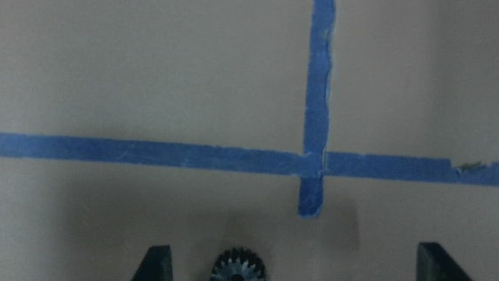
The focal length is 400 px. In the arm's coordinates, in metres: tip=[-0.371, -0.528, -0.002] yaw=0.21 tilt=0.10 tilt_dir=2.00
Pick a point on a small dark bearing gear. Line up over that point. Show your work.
Small dark bearing gear: at (237, 279)
Where the gripper would land: (291, 247)
Gap right in the picture ≈ -0.023 m
Gap up in the picture ≈ -0.011 m
Picture right, in the arm's axes = (cos(yaw), sin(yaw)) = (cos(0.21), sin(0.21)) = (0.978, 0.208)
Picture up, in the arm's axes = (-sin(yaw), cos(yaw)) = (-0.208, 0.978)
Move = gap right × picture right + gap up × picture up = -0.023 × (0.978, 0.208) + (-0.011) × (-0.208, 0.978) = (-0.020, -0.016) m
Goal = tip + move = (-0.371, -0.528) + (-0.020, -0.016) = (-0.391, -0.544) m
Length of the move = √((-0.020)² + (-0.016)²) = 0.026 m
Lined up already (within 0.02 m)? 0.026 ≥ 0.02, so no
